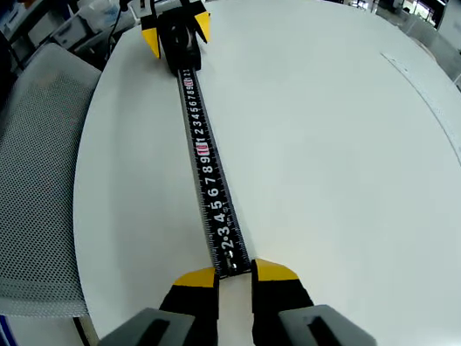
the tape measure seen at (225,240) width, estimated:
24mm
